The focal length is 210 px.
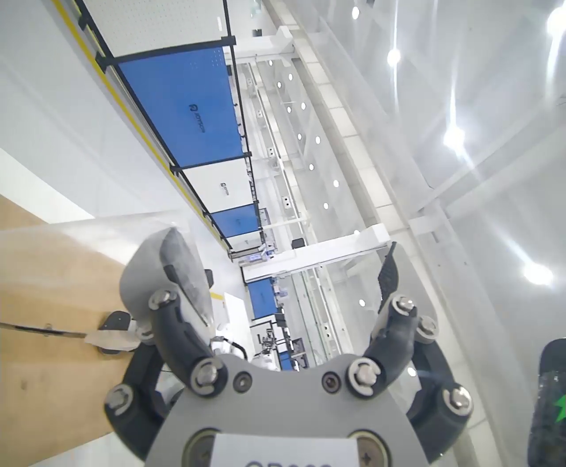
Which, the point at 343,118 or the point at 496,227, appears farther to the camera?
the point at 343,118

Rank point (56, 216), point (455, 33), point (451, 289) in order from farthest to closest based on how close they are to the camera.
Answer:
point (451, 289) → point (455, 33) → point (56, 216)

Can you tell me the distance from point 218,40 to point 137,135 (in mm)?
1202

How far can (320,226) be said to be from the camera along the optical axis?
9.315m

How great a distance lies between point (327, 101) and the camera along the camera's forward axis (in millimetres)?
8620

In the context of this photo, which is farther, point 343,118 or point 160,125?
point 343,118

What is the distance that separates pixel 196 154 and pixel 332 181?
287.75 inches

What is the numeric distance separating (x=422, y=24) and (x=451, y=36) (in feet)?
3.592

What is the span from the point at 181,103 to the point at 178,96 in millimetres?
82

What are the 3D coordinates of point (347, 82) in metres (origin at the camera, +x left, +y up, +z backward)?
(-2.382, 6.095, -8.317)

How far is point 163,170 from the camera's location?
2.605m

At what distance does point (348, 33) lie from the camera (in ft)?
25.531

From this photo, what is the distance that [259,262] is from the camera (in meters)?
7.482

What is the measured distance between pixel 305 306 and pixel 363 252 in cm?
382.5

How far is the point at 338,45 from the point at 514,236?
8.999m

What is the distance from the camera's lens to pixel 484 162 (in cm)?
505.8

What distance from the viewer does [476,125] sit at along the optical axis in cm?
501.8

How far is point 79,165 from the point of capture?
49.76 inches

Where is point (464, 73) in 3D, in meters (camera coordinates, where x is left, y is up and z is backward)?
(-4.451, 4.072, -4.902)

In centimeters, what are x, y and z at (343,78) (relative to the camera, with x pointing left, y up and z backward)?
(-225.4, 638.6, -842.8)

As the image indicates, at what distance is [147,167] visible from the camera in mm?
2184

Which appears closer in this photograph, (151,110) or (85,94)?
(85,94)

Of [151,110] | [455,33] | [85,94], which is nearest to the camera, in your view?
[85,94]
